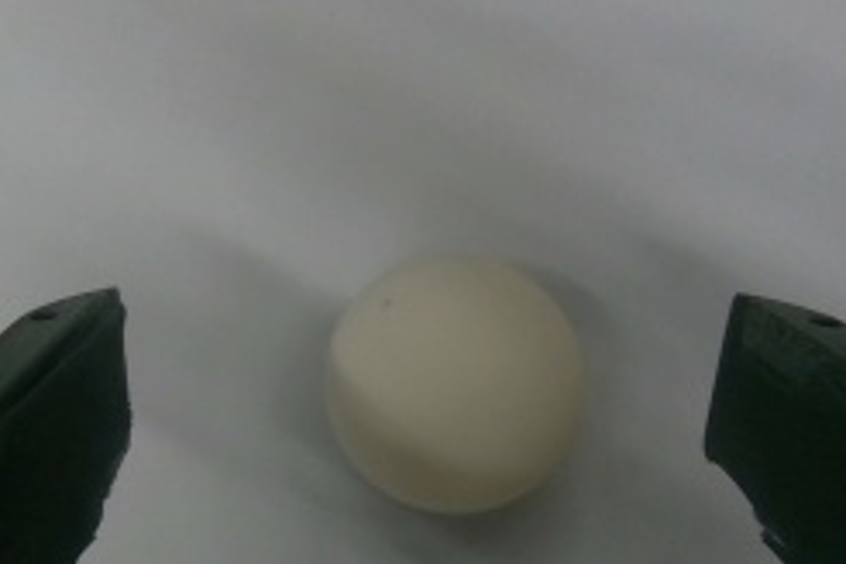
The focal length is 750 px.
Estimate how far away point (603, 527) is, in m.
0.129
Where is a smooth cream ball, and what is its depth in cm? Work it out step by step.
Location: (459, 369)
Edges: (328, 385), (582, 385)
Size in pixels = 582 - 328 = 254 px
Physical size ≈ 3.6 cm
Distance = focal length · physical size / size in pixels = 750 · 3.6 / 254 = 10.6 cm
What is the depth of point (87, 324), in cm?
8.8
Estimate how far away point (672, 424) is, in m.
0.132
